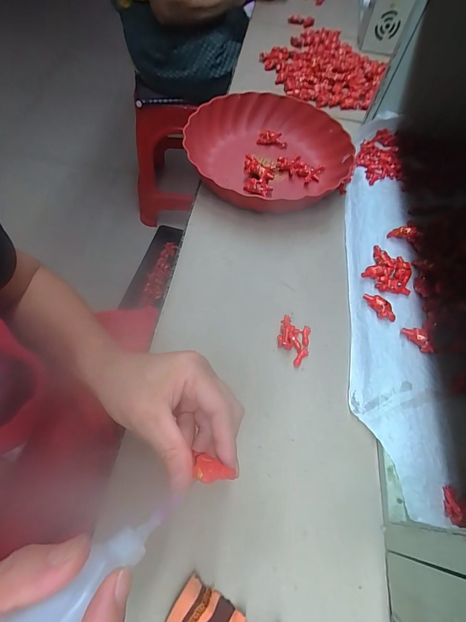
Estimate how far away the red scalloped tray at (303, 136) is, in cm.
47.6
